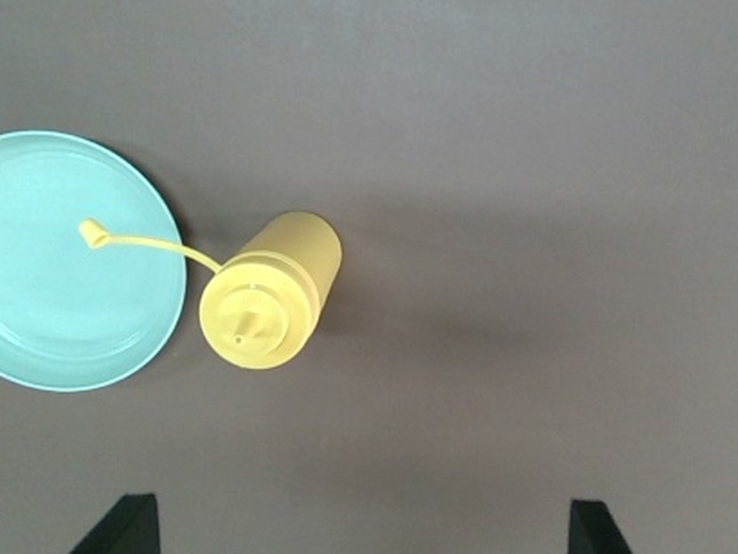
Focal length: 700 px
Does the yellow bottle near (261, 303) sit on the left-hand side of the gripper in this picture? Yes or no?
Yes
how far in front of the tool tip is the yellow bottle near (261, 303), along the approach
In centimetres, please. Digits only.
21.1
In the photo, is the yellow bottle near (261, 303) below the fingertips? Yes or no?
No
